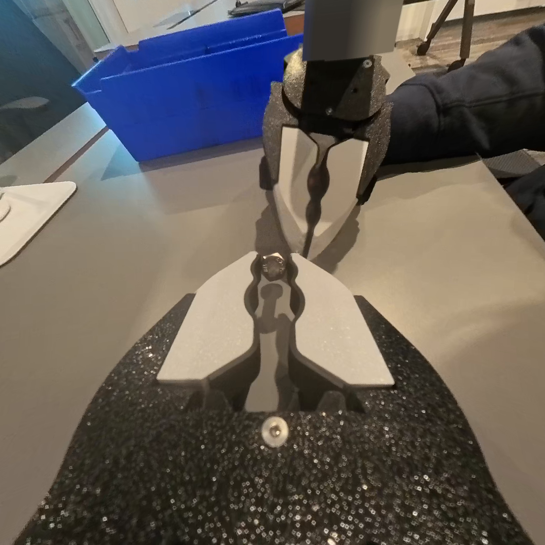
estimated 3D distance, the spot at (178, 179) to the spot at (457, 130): 326 mm
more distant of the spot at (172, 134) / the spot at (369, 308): the spot at (172, 134)
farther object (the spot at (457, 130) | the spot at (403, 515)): the spot at (457, 130)
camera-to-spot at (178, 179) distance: 312 mm
